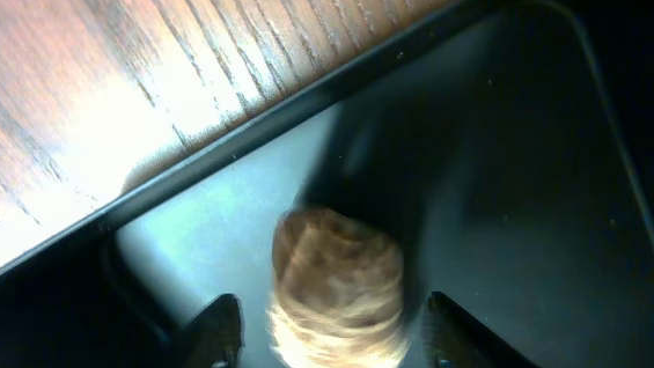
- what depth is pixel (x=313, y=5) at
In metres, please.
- Roughly 0.101 m.
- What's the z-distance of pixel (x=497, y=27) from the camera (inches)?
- It's roughly 3.9 in from the lens.
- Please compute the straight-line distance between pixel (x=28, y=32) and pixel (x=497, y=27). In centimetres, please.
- I'd say 13.3 cm.
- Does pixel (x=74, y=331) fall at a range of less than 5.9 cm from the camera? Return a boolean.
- False
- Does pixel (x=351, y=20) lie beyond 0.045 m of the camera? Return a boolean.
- True
